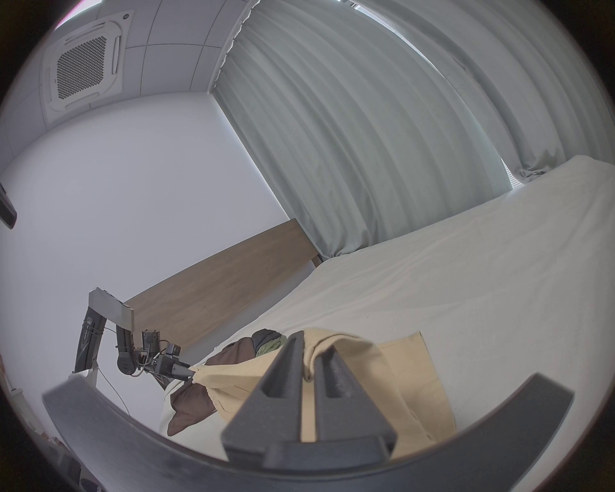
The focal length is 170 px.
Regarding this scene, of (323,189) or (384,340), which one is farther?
(323,189)

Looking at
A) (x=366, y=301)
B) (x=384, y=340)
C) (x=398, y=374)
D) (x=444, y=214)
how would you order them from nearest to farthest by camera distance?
(x=398, y=374), (x=384, y=340), (x=366, y=301), (x=444, y=214)

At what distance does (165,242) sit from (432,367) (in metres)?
1.33

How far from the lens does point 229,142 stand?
55.00 inches

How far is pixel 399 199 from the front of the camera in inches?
35.45

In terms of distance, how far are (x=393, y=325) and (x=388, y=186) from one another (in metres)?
0.84

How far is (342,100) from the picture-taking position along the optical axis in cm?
80.2

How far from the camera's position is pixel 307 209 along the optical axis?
4.508 ft

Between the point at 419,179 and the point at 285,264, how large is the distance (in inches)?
41.78

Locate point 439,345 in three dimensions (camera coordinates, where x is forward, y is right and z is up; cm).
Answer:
(22.1, 23.8, -17.7)

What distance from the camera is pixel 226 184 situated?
1264 millimetres

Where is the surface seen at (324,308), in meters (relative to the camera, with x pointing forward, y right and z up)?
(0.626, 0.072, -0.243)

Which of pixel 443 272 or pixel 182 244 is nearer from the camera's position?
pixel 443 272

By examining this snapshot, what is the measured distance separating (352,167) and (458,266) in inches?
34.41

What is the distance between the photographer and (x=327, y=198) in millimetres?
1211

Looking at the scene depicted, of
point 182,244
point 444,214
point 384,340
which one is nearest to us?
point 384,340

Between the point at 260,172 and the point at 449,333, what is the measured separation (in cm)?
167.7

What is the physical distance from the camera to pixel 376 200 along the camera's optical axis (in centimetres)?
100.6

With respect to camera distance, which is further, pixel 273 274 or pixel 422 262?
pixel 273 274

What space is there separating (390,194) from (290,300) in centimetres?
87.1

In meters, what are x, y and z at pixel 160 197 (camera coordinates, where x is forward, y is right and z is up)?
(0.923, -1.044, 0.354)

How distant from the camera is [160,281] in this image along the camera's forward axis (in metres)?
0.79

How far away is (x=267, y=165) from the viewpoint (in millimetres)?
1378
